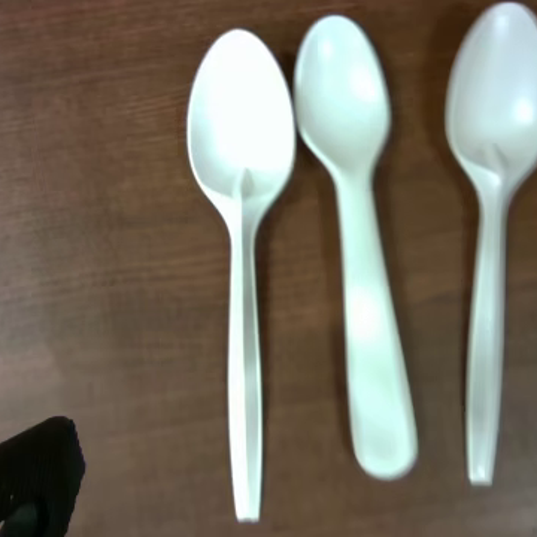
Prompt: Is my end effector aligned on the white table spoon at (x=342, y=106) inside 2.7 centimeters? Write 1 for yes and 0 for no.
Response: 0

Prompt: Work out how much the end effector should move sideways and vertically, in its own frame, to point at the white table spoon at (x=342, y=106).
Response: 1.0 centimeters to the right, then 5.2 centimeters up

